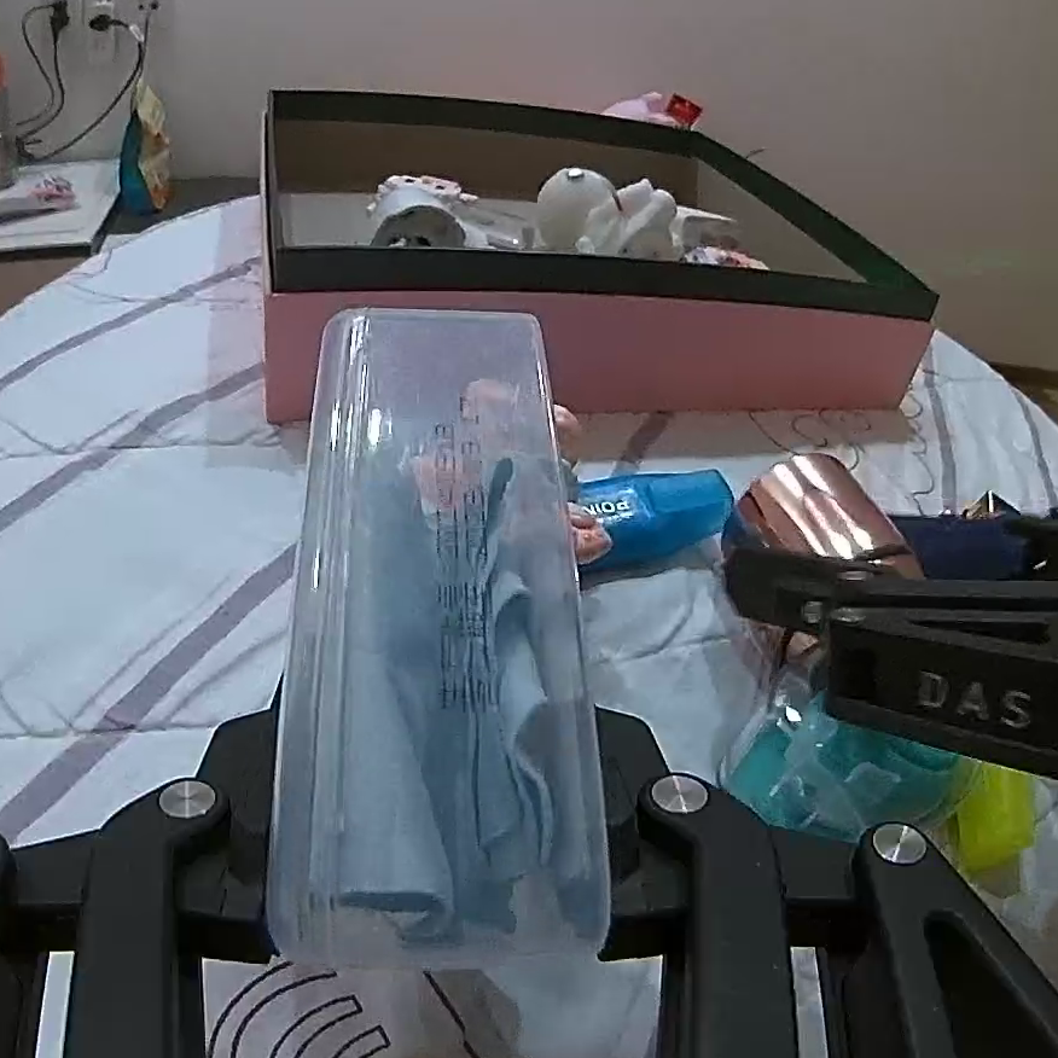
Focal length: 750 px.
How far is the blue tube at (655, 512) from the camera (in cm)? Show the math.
Physical size ≈ 2.4 cm
Edge pixels: (651, 474), (662, 558)
Size in pixels = √((662 - 651)² + (558 - 474)²) = 85 px
Depth = focal length × physical size / size in pixels = 750 × 2.4 / 85 = 21.2 cm
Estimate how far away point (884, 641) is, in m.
0.10
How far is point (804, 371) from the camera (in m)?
0.27
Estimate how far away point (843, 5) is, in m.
1.23
